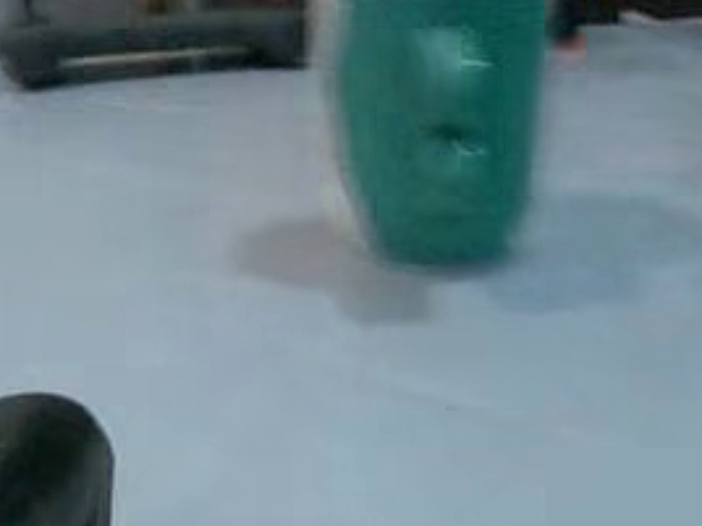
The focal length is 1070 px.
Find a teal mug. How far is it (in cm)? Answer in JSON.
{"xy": [443, 103], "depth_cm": 32.4}
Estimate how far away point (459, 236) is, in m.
0.359
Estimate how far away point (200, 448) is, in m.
0.271
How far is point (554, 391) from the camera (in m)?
0.300
